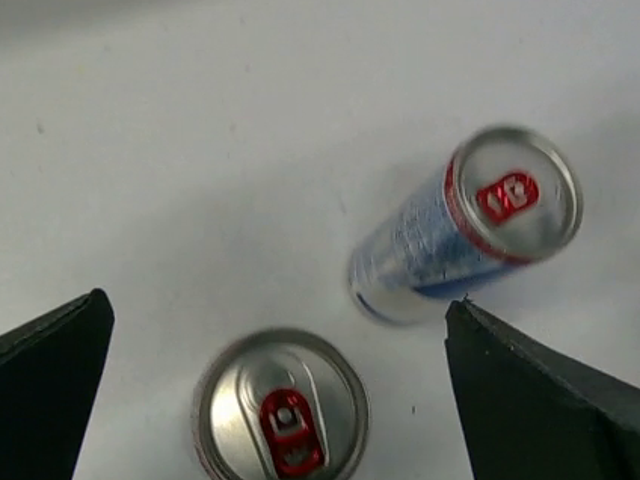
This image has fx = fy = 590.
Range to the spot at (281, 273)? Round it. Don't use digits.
thirteen inches
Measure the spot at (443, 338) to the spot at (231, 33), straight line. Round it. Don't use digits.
nine inches
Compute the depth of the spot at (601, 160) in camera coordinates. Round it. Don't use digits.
sixteen inches
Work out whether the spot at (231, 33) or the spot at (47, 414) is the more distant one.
the spot at (231, 33)
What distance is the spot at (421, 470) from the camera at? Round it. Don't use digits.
twelve inches
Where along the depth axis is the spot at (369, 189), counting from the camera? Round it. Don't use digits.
fourteen inches
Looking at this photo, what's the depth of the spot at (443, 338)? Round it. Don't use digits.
thirteen inches
